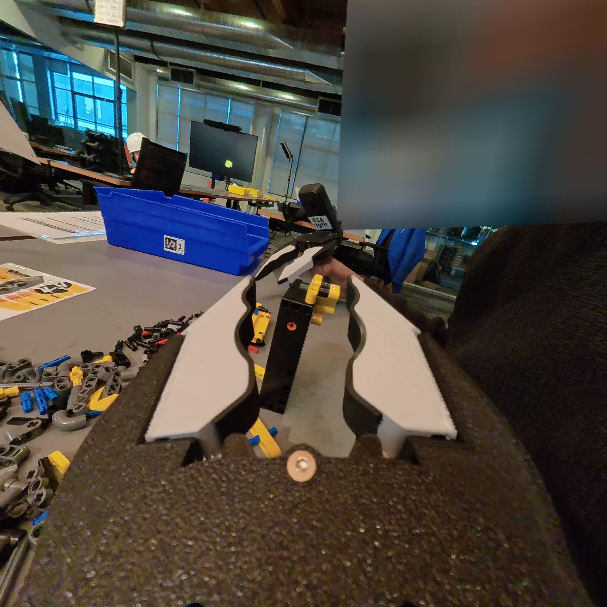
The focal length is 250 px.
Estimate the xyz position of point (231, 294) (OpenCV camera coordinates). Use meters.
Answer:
(-0.033, -0.004, 0.116)

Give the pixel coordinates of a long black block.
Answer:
(289, 345)

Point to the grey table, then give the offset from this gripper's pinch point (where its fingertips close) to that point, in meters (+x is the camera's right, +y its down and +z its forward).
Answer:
(137, 295), offset (-0.226, 0.004, 0.195)

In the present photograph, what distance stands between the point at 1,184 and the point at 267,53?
414.6 cm

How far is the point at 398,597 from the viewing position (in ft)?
0.122

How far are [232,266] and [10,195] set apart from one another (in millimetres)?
4264

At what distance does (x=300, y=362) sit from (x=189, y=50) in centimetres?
657.9

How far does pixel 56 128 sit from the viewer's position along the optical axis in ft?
12.340

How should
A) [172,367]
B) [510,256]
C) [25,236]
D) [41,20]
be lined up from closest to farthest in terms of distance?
[172,367], [510,256], [25,236], [41,20]

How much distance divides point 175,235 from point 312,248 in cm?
26.7

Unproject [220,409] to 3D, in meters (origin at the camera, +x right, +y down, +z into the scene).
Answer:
(-0.022, 0.028, 0.067)

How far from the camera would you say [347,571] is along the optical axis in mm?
39

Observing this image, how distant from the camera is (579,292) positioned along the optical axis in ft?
0.522

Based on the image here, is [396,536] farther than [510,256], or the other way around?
[510,256]

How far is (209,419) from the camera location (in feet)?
0.211

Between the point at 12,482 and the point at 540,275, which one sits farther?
the point at 540,275

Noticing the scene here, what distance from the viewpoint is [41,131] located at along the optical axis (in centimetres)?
361.4

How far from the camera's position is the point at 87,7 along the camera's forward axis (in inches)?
161.14

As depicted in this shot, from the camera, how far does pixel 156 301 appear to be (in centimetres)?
34.6
